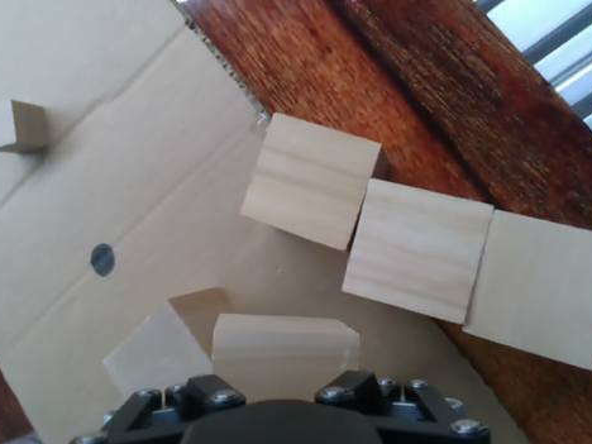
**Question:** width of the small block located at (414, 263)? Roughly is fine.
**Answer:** about 60mm

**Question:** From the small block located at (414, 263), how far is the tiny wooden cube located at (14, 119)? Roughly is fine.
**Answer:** about 289mm

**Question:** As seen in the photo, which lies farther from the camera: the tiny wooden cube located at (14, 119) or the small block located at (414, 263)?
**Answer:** the tiny wooden cube

